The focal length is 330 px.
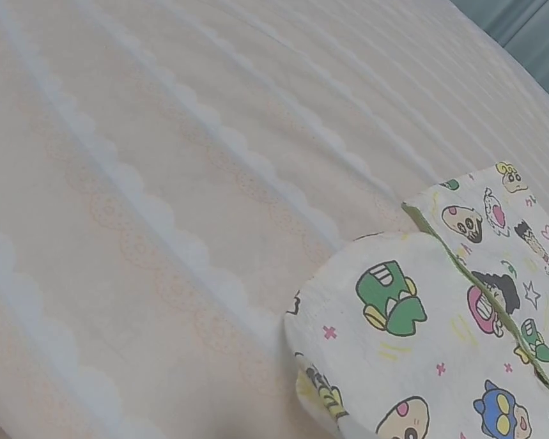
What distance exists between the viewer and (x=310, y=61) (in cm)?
35.1

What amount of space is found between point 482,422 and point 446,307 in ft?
0.261

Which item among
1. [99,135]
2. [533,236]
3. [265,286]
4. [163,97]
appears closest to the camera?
[265,286]

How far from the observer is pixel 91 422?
12.0 cm

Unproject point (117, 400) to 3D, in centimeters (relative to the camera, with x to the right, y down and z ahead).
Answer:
(-7.1, 7.1, 12.7)

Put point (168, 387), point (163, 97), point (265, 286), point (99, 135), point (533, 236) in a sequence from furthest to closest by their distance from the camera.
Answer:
point (533, 236) → point (163, 97) → point (99, 135) → point (265, 286) → point (168, 387)

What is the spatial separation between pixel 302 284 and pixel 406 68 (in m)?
0.394

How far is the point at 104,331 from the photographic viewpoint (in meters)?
0.144

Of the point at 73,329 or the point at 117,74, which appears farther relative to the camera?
the point at 117,74

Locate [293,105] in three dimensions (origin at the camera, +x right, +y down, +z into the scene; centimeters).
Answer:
(1.2, -9.7, 28.9)

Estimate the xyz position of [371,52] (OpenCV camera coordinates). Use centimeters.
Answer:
(11.4, -22.9, 42.8)

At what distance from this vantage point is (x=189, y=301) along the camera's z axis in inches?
6.38

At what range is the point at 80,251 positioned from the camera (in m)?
0.164

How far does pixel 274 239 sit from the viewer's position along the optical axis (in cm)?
19.9

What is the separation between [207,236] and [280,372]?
3.26 inches

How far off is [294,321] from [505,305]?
0.561 feet

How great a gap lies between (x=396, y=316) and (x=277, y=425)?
0.092 m

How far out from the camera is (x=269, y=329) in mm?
163

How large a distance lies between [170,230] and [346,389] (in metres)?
0.122

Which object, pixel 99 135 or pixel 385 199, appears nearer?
pixel 99 135

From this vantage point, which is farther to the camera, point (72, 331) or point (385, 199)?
point (385, 199)

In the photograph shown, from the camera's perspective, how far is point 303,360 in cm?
14.7

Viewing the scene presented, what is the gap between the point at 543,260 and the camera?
0.278m
